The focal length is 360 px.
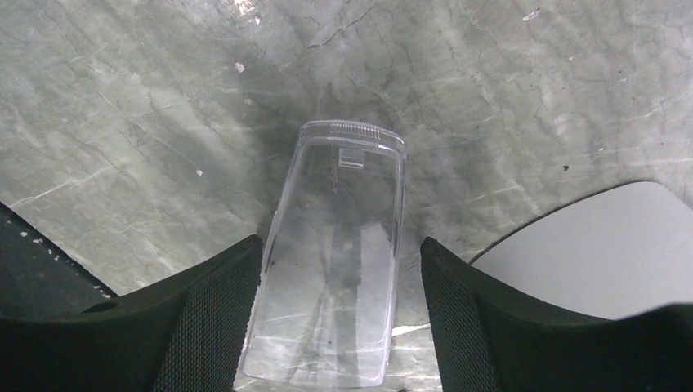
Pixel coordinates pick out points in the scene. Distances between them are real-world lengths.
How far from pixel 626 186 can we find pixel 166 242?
7.45 inches

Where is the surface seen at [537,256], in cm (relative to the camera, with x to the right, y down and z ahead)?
(8.2, 2.8, 15.8)

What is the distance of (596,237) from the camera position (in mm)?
151

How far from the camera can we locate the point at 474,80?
0.11 metres

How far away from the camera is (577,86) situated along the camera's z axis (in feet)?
0.38

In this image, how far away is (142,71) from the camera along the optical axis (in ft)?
0.37

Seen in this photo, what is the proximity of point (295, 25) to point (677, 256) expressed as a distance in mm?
188

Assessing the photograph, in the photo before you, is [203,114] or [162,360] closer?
[162,360]

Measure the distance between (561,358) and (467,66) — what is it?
0.294 feet

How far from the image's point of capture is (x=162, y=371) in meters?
0.07

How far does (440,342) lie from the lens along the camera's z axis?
108 mm

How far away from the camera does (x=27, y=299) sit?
169mm

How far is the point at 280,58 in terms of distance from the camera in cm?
11.0

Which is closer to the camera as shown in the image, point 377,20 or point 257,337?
point 377,20

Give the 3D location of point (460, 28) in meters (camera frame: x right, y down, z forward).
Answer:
(0.032, -0.050, 0.106)

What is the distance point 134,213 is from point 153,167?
26mm

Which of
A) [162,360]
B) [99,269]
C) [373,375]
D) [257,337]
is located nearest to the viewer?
[162,360]
